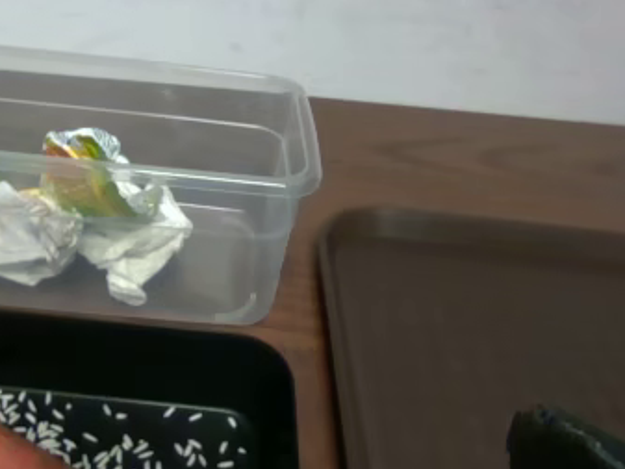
distance camera to the point at 336,154: 51.4 cm
the point at 238,260 / the point at 76,451 distance: 11.7 cm
farthest of the point at 238,260 and the point at 60,338: the point at 238,260
